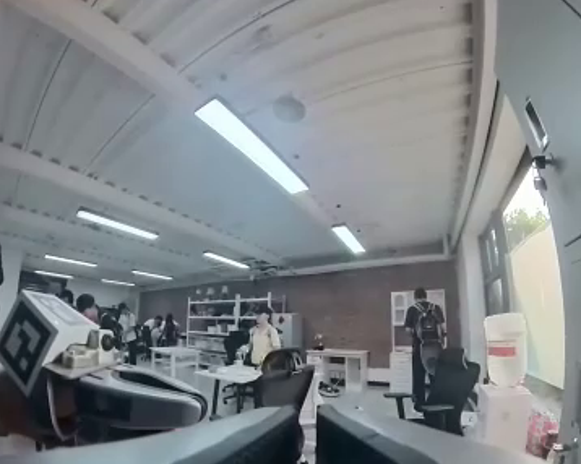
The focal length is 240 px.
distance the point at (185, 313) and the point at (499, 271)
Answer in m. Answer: 5.87 meters.
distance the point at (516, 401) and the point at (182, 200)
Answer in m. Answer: 3.97 meters.
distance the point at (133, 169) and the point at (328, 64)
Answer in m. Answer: 2.27 meters.
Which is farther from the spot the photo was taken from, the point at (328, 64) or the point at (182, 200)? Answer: The point at (182, 200).
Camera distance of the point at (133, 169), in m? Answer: 2.59 meters.
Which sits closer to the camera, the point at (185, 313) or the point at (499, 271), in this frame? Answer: The point at (499, 271).
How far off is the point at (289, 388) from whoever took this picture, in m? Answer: 1.34 meters.
